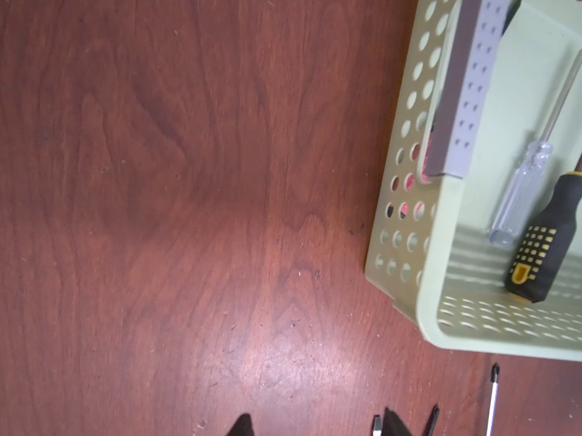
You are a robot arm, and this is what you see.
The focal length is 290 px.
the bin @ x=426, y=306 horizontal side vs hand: right
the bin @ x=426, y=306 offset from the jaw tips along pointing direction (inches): 1.3
